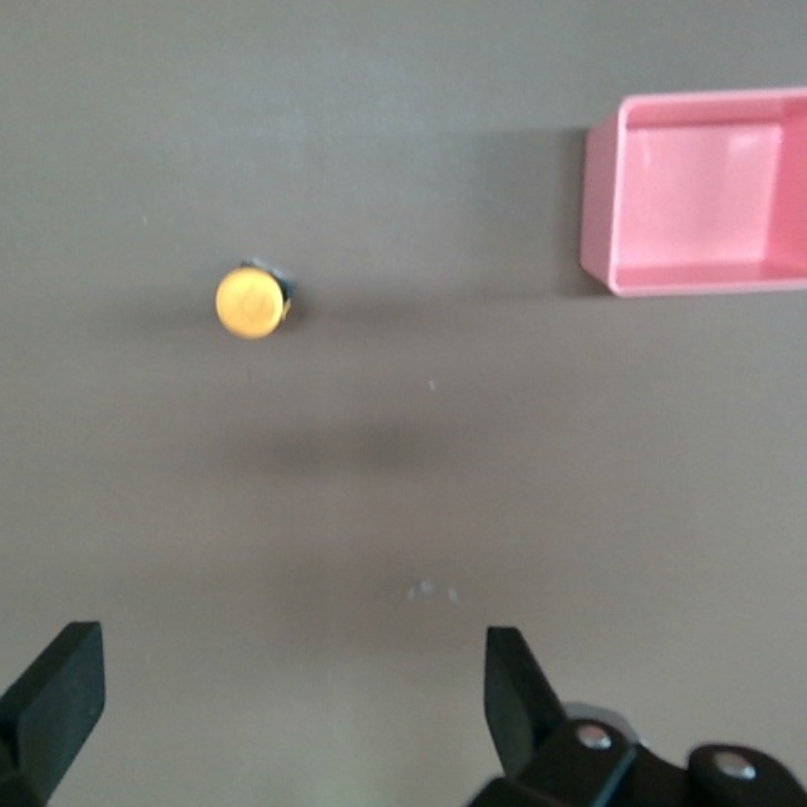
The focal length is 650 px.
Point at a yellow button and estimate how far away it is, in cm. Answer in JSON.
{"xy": [251, 301], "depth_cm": 37.8}
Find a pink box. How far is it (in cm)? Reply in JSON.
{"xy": [730, 192], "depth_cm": 43.6}
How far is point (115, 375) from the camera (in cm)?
47.1
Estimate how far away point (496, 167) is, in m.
0.432
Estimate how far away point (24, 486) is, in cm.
49.5
